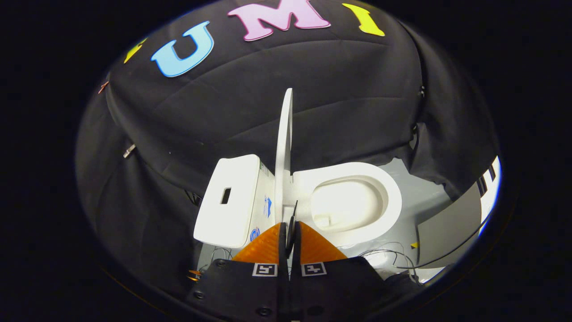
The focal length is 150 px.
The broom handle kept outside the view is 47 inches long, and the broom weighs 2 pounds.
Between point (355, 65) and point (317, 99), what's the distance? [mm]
270

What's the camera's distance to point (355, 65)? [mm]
434

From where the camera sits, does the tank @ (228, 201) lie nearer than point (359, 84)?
yes

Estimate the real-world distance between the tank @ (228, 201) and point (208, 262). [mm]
1035

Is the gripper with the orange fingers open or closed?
Closed

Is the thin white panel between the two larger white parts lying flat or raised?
It is raised upright.

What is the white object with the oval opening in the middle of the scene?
A toilet

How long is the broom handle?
47 inches

